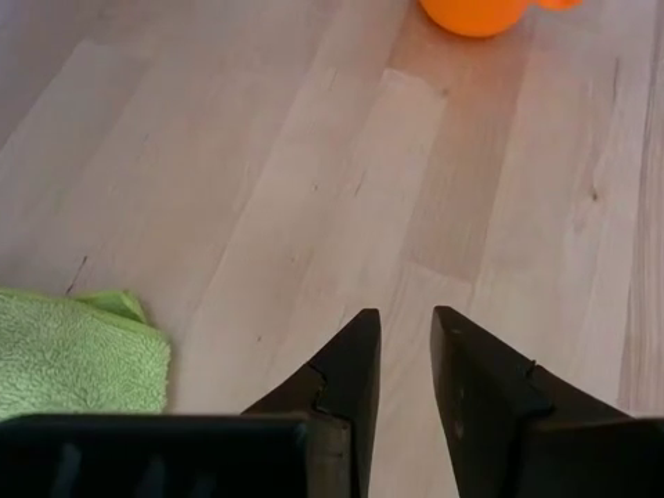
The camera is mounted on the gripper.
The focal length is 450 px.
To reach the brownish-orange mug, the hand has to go right.
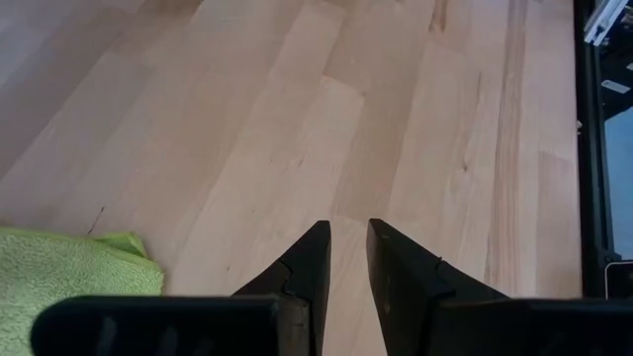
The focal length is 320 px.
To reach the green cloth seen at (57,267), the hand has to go left.
